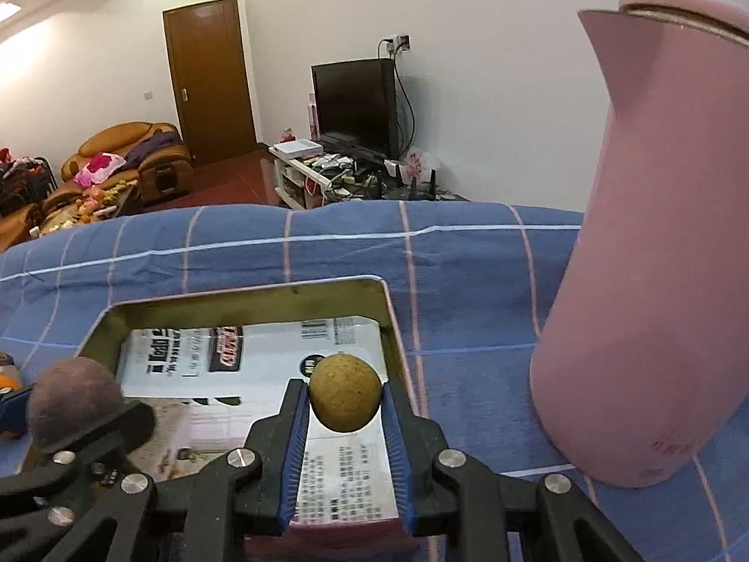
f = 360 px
If the camera photo were rotated 360 degrees, which side of the small tan-yellow fruit near (345, 393) would the purple fruit near (74, 397) appear on: left or right?
left
If the box drawn around the purple fruit near (74, 397) is expanded until it covers the small tan-yellow fruit near (345, 393) too, which vertical edge of the box stays where it was, the right or left one?
left
